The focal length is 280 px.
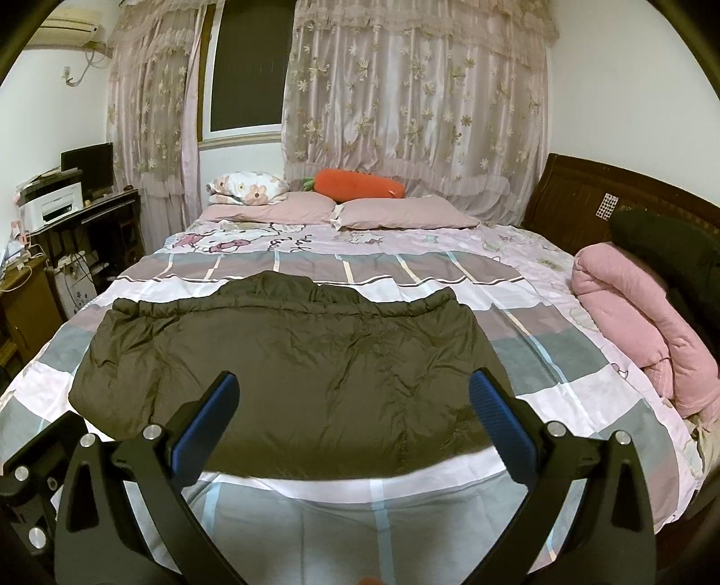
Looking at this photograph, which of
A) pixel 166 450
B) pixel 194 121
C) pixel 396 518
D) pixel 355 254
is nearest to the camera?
pixel 166 450

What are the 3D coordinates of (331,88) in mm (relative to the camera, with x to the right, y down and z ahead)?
(-134, -1148, 1242)

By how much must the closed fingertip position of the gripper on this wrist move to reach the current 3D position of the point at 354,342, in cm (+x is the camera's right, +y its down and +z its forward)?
(-0.3, 2.2, 20.3)

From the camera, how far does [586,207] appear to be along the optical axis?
1.09 m

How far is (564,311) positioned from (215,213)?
150.9 cm

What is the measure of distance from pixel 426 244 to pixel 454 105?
3.264 feet

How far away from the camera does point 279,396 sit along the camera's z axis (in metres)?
0.27

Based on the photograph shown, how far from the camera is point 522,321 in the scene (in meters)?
0.61

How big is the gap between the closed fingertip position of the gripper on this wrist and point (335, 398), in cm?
16.7

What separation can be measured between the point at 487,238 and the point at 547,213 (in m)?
0.69

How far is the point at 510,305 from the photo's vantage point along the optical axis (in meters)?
0.67

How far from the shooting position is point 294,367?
11.56 inches

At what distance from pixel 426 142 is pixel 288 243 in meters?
1.06

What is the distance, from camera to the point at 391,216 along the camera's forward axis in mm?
1240

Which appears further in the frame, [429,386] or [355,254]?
[355,254]

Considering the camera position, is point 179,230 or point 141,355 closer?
point 141,355

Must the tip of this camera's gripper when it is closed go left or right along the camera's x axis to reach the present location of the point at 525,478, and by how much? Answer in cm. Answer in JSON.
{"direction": "right", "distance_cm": 5.0}

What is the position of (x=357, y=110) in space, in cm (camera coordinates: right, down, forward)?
(0.7, -102.9, 131.9)

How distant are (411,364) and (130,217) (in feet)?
6.87

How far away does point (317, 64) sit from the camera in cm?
115.7

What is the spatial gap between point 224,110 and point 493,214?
6.221ft

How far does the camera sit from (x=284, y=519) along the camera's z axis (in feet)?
0.76

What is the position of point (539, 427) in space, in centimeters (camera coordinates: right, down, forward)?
(5.8, 4.2, 6.6)

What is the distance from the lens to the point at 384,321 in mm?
368

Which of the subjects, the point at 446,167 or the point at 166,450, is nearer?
the point at 166,450

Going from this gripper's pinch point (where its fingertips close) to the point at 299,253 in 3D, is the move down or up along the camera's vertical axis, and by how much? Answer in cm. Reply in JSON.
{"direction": "up", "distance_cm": 17.2}

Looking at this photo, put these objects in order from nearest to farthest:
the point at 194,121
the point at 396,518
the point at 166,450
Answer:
1. the point at 166,450
2. the point at 396,518
3. the point at 194,121
